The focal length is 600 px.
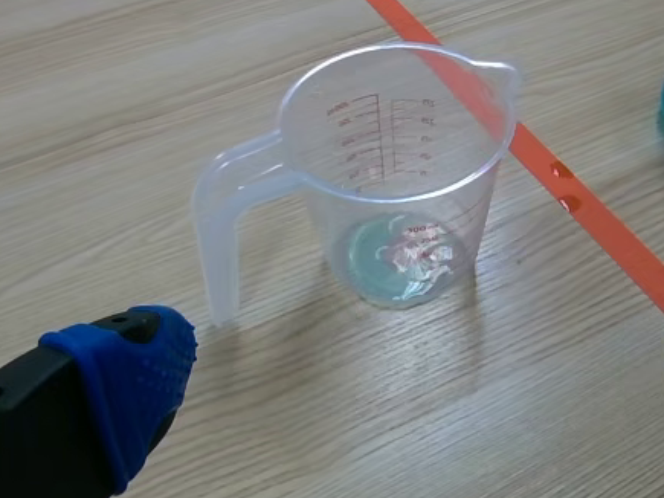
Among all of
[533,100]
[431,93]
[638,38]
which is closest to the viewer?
[431,93]

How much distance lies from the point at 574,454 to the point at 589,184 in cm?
15.8

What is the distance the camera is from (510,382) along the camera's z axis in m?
0.253

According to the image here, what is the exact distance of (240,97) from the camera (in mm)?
403

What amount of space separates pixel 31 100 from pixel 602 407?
0.394 m

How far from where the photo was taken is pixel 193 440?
0.253 metres

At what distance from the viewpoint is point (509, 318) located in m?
0.274

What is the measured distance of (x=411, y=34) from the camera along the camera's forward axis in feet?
1.410

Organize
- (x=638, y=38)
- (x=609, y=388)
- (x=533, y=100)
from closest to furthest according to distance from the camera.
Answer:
(x=609, y=388), (x=533, y=100), (x=638, y=38)

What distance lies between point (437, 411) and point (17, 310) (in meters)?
0.212

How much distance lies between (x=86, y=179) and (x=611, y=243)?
0.295m

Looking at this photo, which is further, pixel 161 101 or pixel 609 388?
pixel 161 101

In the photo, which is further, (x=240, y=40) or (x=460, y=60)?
(x=240, y=40)

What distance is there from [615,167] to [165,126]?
270mm

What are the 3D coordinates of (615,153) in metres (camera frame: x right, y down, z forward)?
(0.162, -0.055, 0.336)

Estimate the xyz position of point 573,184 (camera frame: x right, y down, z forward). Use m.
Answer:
(0.133, -0.036, 0.324)

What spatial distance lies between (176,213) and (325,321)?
113 mm

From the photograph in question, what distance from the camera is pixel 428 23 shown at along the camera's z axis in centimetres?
43.7

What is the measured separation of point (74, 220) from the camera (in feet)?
1.131

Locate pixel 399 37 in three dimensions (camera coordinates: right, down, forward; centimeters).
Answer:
(4.8, -14.7, 43.0)

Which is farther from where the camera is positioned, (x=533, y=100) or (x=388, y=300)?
(x=533, y=100)

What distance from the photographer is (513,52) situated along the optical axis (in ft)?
1.335

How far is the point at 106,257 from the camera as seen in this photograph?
1.066 feet
